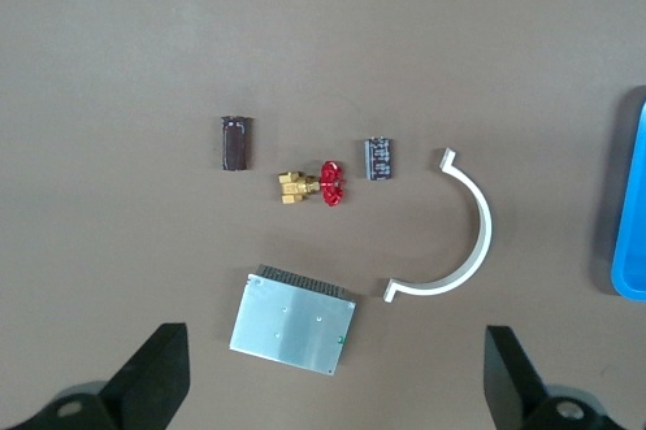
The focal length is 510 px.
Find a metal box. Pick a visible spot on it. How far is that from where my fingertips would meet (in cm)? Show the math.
Where the fingertips would meet: at (336, 353), depth ≈ 16.4 cm
Metal box: at (293, 318), depth ≈ 59.4 cm
Ahead = object depth - fingertip depth = 59.4 - 16.4 = 43.0 cm
Right of the fingertips ≈ -7.8 cm
Down from the fingertips ≈ 12.2 cm
Distance = √(ahead² + right² + down²) = √(43.0² + (-7.8)² + 12.2²) = 45.4 cm
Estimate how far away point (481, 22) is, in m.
0.588
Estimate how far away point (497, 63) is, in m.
0.595
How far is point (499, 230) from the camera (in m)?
0.623
